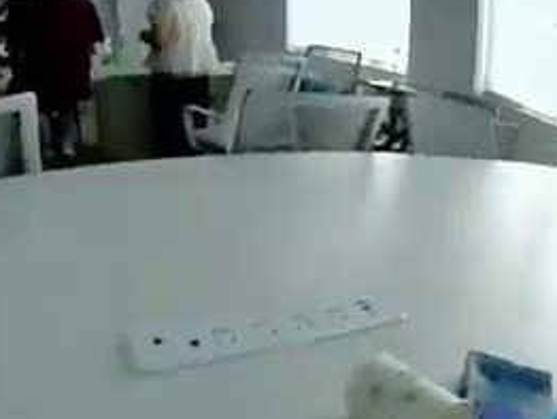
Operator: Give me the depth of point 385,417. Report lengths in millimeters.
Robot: 293 millimeters from the camera.
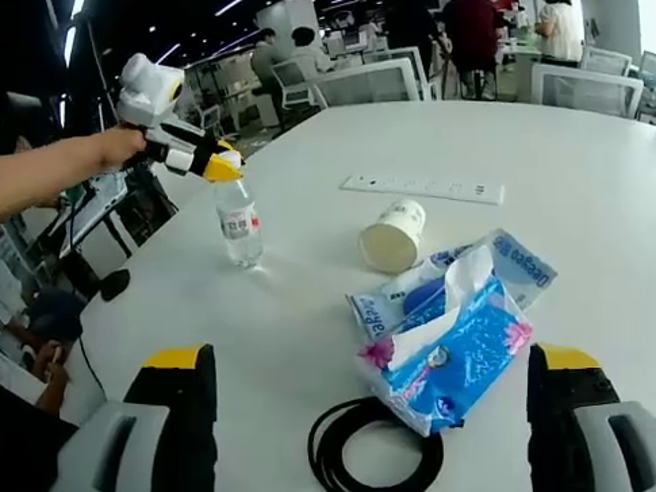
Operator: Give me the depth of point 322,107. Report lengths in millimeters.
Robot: 1201 millimeters from the camera.
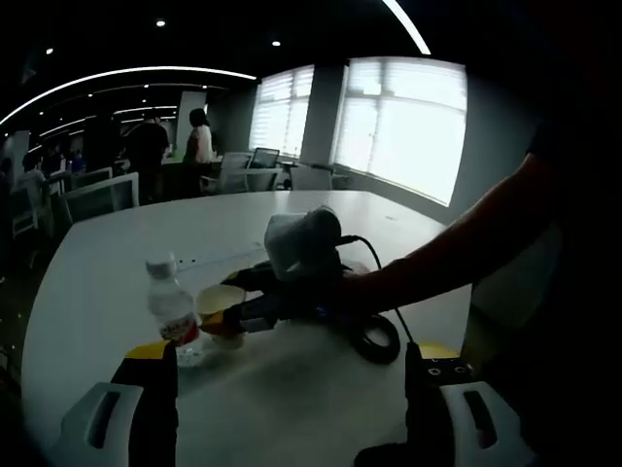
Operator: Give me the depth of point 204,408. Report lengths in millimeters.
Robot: 190 millimeters from the camera.
